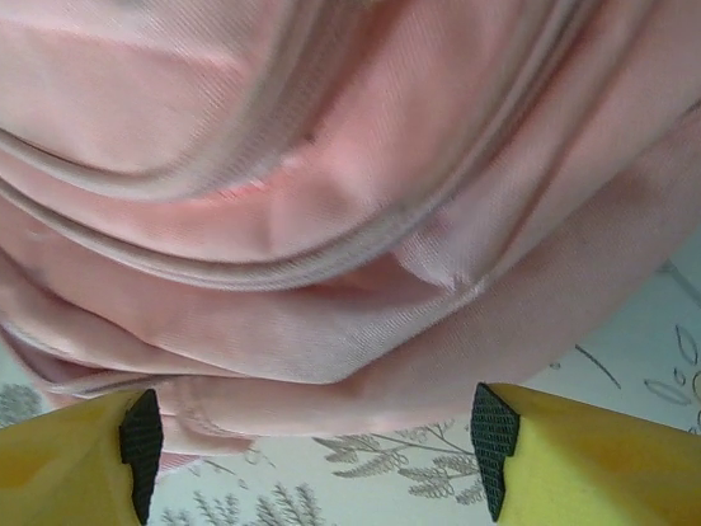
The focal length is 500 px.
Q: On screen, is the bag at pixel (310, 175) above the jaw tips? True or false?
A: True.
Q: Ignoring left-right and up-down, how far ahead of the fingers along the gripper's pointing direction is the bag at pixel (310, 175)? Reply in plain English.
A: In the gripper's forward direction, the gap from the tips to the bag at pixel (310, 175) measures 3.5 cm.
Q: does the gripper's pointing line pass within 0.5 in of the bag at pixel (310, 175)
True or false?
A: False
